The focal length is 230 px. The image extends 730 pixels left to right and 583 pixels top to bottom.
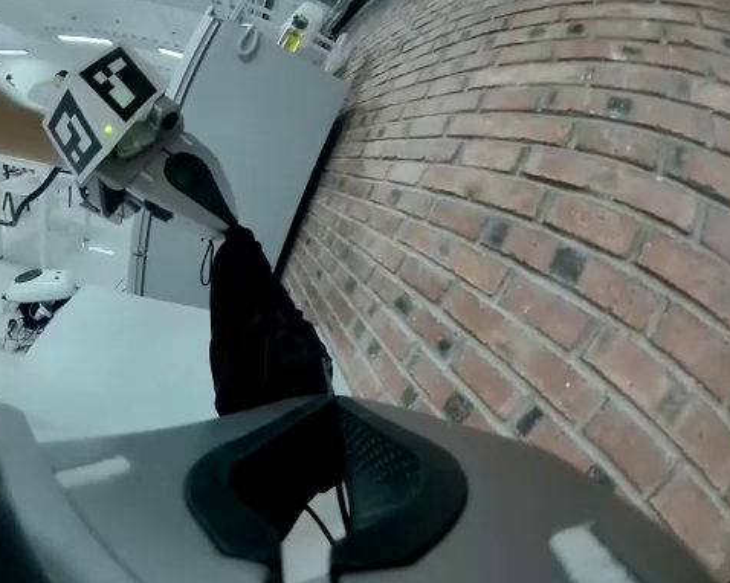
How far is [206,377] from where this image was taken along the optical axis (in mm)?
325

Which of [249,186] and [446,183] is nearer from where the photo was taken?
[446,183]

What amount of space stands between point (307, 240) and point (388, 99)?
1.818ft

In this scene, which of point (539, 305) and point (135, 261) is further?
point (135, 261)

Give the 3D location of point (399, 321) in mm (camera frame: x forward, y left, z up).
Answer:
(425, -64, -55)

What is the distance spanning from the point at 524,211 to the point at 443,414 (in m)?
0.308

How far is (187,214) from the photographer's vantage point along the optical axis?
0.157 metres

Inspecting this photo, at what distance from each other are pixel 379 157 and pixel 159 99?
541mm

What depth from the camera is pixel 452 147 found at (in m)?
0.383

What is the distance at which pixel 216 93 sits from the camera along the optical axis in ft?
1.530

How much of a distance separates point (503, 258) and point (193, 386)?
50.4 centimetres

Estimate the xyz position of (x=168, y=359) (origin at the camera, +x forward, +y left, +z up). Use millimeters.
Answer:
(308, 336, -122)

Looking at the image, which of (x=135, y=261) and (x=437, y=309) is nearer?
(x=437, y=309)

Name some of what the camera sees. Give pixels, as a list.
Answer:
- bag [257,336]

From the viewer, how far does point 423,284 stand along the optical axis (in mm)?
398

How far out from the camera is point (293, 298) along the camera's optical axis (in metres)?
0.844

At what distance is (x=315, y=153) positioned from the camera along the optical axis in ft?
2.383

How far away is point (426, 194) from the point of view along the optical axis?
0.421 meters
